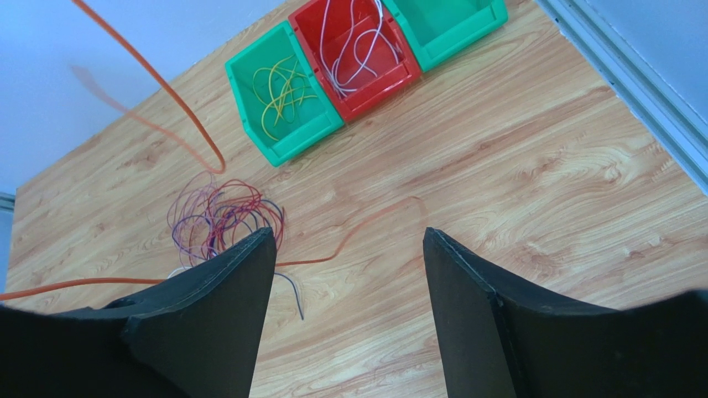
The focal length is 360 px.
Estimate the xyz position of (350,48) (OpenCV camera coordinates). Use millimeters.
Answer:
(2, -231, 552)

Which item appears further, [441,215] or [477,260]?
[441,215]

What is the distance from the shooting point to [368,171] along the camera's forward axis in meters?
0.482

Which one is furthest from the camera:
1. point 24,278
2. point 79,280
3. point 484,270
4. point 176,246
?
point 24,278

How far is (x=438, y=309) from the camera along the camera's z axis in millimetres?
124

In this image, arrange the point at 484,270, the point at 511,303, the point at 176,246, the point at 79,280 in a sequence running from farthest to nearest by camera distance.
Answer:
1. the point at 79,280
2. the point at 176,246
3. the point at 484,270
4. the point at 511,303

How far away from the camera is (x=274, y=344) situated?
46.0 centimetres

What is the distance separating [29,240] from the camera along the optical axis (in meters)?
0.762

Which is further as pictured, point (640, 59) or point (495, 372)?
point (640, 59)

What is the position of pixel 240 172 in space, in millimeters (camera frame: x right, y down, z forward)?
(-175, -40, 574)

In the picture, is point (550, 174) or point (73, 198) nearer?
point (550, 174)

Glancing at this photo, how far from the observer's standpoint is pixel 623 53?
1.305 feet

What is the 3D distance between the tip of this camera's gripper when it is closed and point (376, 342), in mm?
302

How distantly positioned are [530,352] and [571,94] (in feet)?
1.429

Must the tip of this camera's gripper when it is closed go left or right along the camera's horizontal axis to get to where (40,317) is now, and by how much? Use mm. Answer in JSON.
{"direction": "left", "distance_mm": 36}

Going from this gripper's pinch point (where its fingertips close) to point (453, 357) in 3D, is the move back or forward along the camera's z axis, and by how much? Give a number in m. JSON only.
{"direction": "back", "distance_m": 0.043}

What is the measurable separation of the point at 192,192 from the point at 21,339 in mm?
611

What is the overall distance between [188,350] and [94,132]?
90.1 cm

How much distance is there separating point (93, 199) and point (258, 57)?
18.27 inches

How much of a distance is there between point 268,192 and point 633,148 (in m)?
0.452

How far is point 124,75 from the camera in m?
0.688

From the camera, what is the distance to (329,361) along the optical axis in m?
0.425

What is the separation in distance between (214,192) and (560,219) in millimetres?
491

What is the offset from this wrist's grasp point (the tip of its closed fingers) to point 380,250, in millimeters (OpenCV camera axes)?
(39, 48, 292)

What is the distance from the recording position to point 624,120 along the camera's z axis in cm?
37.6

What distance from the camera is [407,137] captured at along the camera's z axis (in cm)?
47.3

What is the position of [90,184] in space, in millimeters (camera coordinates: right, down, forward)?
(-538, -27, 734)
